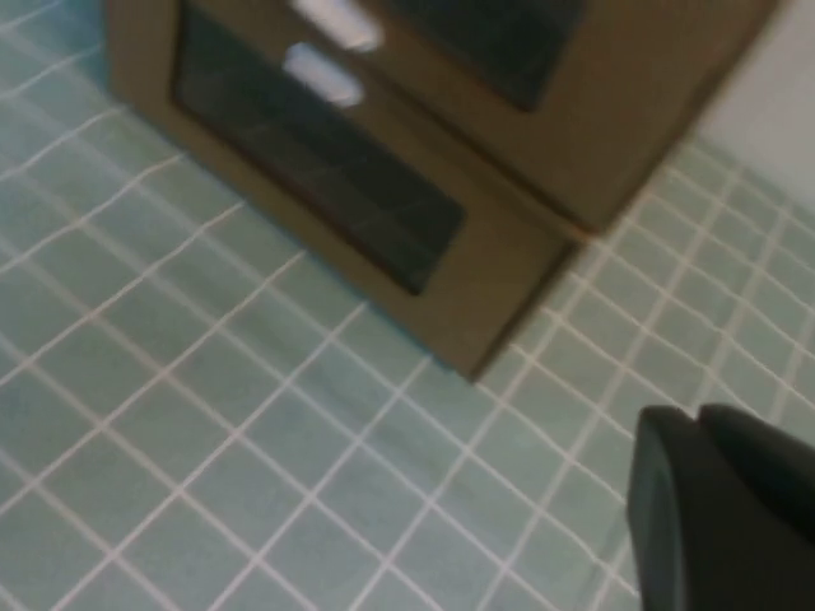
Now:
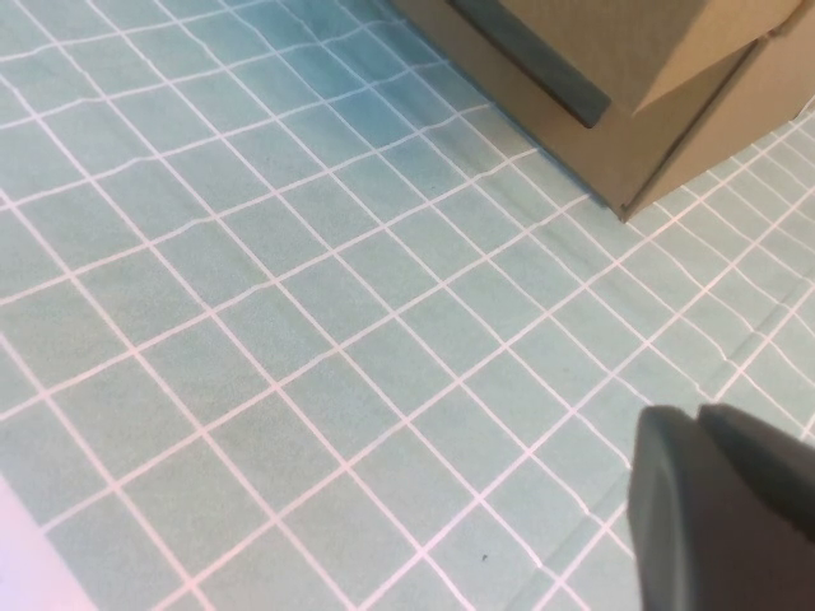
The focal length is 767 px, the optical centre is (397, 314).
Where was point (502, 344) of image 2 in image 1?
out of view
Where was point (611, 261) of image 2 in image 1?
[461, 450]
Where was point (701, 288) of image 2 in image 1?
[565, 458]
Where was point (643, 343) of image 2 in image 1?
[501, 569]
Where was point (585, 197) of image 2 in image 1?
[426, 362]
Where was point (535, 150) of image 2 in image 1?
[363, 307]
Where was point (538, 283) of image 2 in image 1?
[372, 519]
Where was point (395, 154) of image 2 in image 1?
[187, 371]
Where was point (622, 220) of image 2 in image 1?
[471, 383]
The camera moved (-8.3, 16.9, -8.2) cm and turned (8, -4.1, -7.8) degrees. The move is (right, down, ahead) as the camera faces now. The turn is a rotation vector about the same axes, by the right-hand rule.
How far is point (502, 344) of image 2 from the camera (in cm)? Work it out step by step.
Same point in image 1: out of view, so can't triangulate
Depth ≈ 40.4 cm
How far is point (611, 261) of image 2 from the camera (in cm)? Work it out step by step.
Same point in image 1: (461, 450)
Lens distortion: small
Corrected for the turn = (461, 450) rotated by (-8, 4.1, 7.8) degrees = (492, 577)
Shift in y = 577 - 261 = 316 px
Pixels from centre = 577 - 314 = 263 px
Depth = (focal length * move down - pixels from centre * move ahead) / shift = (767 * 16.9 - 263 * (-8.2)) / 316 = (12962.3 - (-2156.6)) / 316 = 15118.9 / 316 = 47.8 cm
